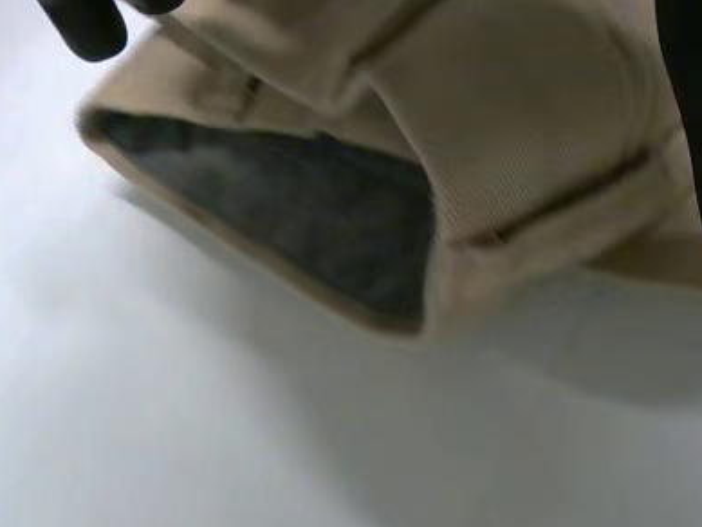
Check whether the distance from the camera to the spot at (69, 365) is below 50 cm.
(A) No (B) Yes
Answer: B
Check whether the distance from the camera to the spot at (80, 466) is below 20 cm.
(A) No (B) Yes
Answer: A
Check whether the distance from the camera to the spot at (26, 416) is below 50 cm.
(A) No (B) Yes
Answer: B
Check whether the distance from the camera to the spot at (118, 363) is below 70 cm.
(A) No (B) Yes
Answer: B
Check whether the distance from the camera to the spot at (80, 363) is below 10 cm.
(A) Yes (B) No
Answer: B
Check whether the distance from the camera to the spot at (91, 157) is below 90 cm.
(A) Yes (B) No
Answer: A
